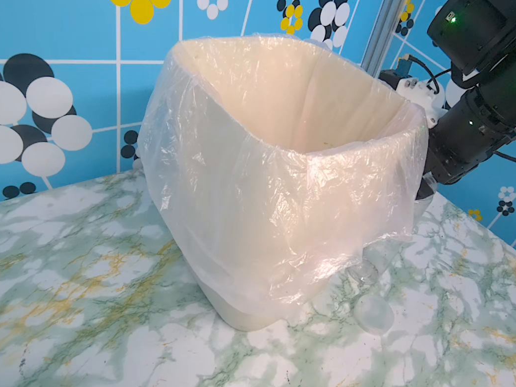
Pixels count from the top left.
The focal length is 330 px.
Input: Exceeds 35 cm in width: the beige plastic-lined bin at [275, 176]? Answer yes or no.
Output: no
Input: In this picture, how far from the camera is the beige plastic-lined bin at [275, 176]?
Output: around 23.3 cm
